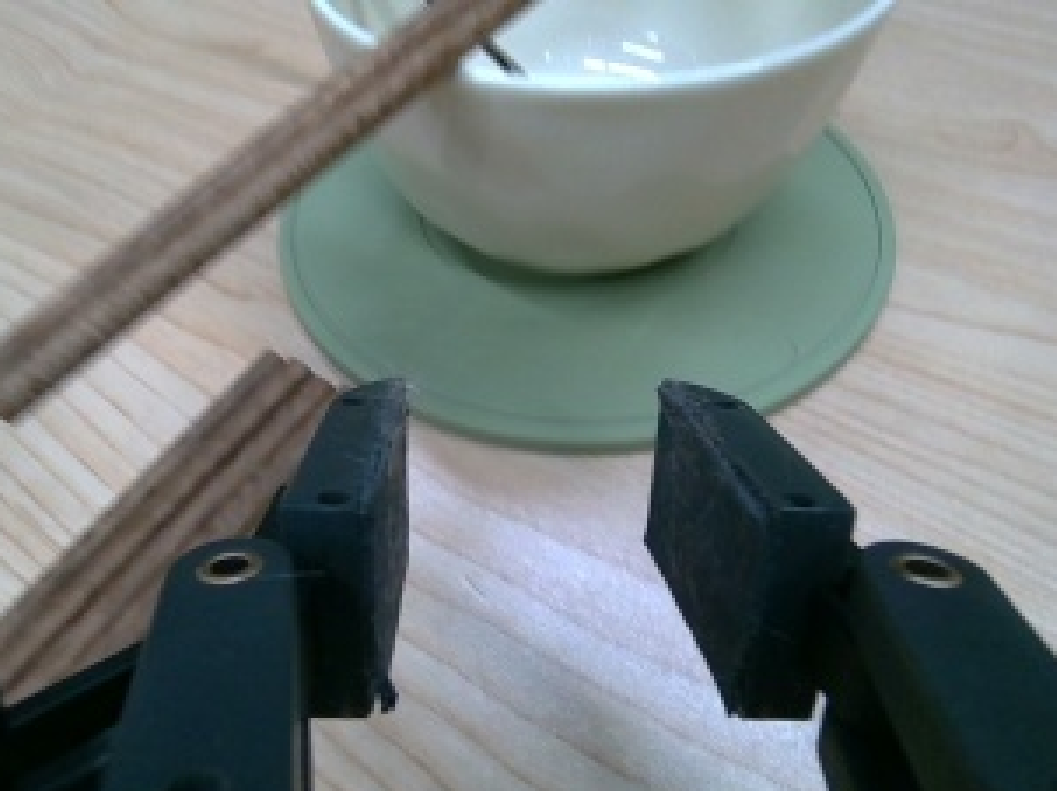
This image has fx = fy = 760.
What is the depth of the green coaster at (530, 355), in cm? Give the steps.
Actual size ≈ 14.4 cm
Opposite edges: (297, 305), (888, 283)
Apparent size = √((888 - 297)² + (305 - 283)²) = 591 px
Distance = focal length × actual size / apparent size = 760 × 14.4 / 591 = 18.5 cm
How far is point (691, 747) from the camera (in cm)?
12.7
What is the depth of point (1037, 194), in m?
0.203
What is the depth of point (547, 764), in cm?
12.7
